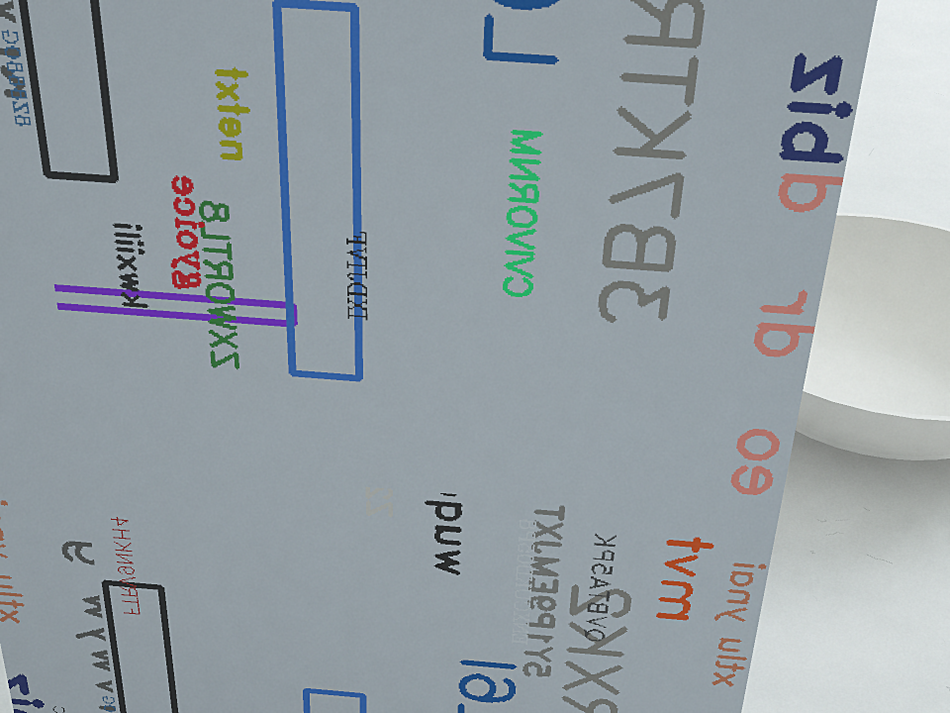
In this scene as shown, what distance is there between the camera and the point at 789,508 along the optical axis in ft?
1.80

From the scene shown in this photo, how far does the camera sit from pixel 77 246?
0.29 metres

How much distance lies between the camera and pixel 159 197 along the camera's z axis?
0.938 feet

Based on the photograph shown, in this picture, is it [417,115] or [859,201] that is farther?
[859,201]

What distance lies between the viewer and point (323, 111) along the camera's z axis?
273 millimetres

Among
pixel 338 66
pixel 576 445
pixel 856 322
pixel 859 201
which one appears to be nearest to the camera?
pixel 338 66

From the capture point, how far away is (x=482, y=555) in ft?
1.08

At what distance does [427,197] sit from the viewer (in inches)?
11.05

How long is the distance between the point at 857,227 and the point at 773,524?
1.234 ft

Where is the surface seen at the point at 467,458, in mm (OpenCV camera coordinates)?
(-2, 23, 314)

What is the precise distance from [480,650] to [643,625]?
0.04 meters

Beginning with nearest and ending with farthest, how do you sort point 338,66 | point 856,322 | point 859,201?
1. point 338,66
2. point 856,322
3. point 859,201

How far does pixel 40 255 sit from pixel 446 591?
0.12 m

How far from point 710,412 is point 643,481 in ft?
0.08

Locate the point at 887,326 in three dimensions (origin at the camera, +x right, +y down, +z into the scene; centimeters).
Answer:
(19.2, -1.4, 65.3)

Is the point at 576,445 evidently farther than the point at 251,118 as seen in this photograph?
Yes

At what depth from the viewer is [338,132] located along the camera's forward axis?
0.902ft

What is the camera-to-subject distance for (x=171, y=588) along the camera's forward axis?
34.3 centimetres

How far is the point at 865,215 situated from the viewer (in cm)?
66.1

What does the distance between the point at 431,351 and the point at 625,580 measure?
2.99 inches

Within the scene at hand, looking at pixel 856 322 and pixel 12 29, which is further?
pixel 856 322

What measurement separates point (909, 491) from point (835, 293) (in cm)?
13.0

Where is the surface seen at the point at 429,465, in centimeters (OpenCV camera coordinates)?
(-1.0, 2.5, 31.6)
